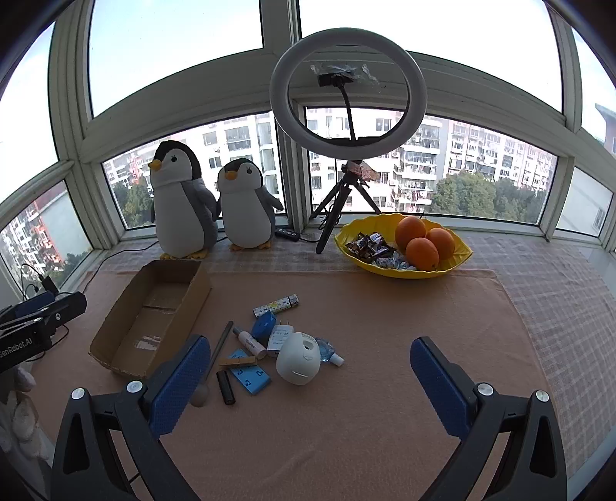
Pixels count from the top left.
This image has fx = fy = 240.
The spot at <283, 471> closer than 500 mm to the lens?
yes
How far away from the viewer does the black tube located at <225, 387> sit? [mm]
289 mm
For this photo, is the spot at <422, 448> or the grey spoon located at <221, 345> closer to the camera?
the spot at <422, 448>
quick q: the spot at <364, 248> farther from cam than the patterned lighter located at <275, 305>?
yes
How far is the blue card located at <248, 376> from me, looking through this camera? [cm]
31.0 cm
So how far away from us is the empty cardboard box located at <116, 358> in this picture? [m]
0.317 m
